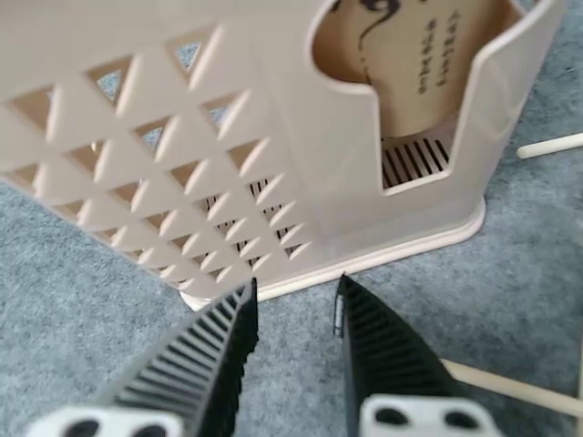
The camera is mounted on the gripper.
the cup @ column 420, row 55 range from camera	98 mm
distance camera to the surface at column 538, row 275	168 mm
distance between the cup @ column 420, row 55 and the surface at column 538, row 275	116 mm
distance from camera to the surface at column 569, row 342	154 mm
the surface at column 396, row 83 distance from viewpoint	105 mm
